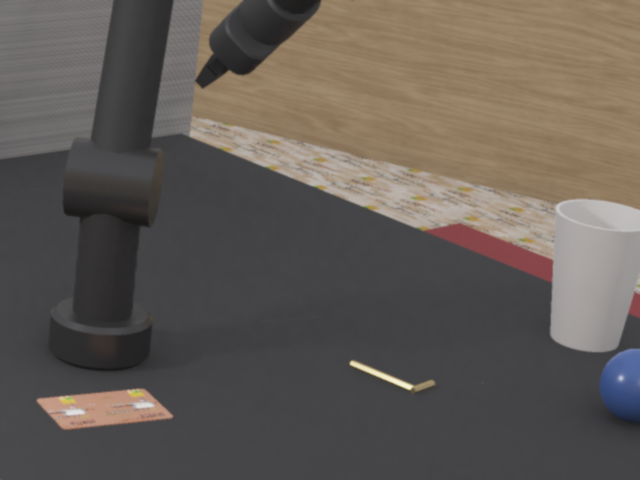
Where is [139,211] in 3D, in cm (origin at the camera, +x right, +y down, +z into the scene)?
(-13.4, -2.1, 153.4)

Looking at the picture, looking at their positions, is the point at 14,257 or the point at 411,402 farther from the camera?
the point at 14,257

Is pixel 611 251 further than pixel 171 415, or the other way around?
pixel 611 251

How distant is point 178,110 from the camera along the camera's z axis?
2211 millimetres

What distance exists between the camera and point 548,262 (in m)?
3.205

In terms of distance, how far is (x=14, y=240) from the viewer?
6.004 ft

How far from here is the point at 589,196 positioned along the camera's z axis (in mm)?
5181

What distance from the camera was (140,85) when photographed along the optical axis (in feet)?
5.076

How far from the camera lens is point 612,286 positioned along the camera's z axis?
5.604 feet

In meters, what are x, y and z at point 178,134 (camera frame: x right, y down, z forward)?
(-0.152, -0.113, 2.220)

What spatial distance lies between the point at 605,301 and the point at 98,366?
0.432 metres

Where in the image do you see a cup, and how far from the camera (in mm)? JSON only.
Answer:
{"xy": [593, 272], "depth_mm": 1703}

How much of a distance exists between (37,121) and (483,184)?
3.296 m

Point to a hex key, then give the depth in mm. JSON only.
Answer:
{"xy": [392, 379], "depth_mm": 1610}

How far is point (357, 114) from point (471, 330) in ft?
12.076

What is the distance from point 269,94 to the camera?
18.058 ft

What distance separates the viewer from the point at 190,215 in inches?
77.04

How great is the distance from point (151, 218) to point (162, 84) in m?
0.647

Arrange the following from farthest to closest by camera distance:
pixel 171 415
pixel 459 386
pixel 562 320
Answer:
pixel 562 320 → pixel 459 386 → pixel 171 415
